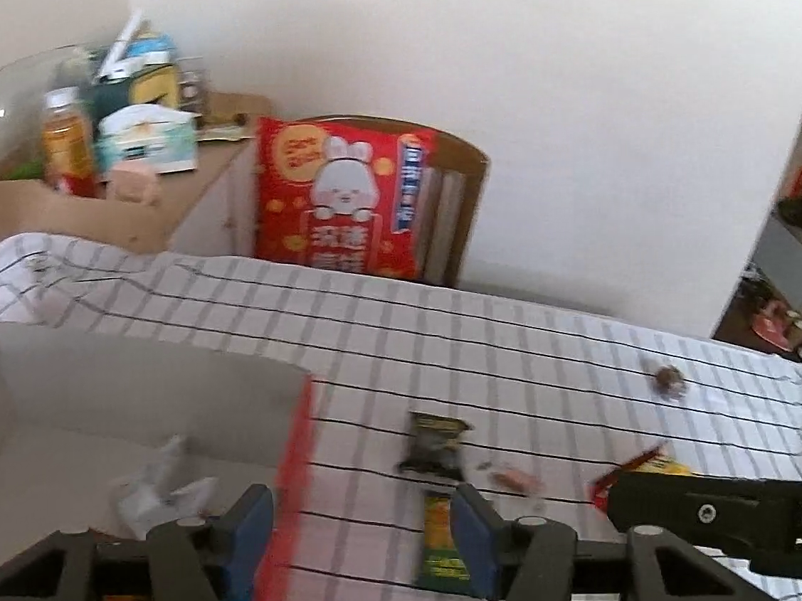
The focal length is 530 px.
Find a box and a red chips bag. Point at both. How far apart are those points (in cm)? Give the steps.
Box: at (25, 432), depth: about 40.1 cm
Red chips bag: at (338, 191), depth: about 101.6 cm
Gap across the image: about 47.8 cm
Depth gap = 101.6 - 40.1 = 61.5 cm
Distance = sqrt(gap across the image^2 + depth gap^2) = sqrt(47.8^2 + 61.5^2) = 77.9 cm
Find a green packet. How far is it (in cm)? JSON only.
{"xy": [440, 564], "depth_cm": 35.1}
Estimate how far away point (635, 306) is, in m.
1.302
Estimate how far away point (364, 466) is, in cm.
42.5
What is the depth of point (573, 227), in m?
1.185
